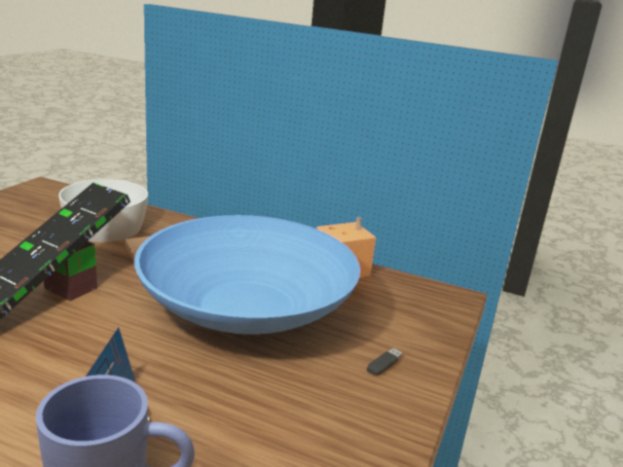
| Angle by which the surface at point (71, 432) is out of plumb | 4 degrees |
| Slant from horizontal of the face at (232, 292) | 0 degrees |
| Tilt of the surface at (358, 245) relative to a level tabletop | 90 degrees |
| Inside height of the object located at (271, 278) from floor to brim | 61 mm |
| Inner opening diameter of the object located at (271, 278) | 240 mm |
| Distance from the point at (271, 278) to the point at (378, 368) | 202 mm |
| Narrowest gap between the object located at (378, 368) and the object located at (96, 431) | 227 mm |
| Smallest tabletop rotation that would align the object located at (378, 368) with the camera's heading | 37 degrees |
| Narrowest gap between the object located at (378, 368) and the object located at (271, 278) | 66 mm |
